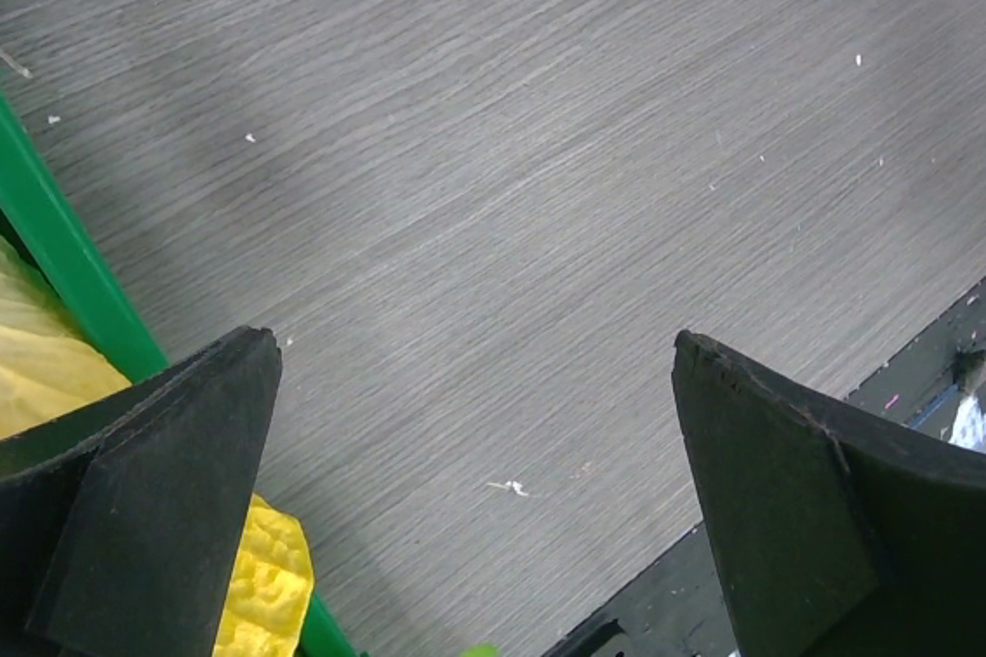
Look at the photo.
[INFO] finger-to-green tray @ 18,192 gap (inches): 4.1
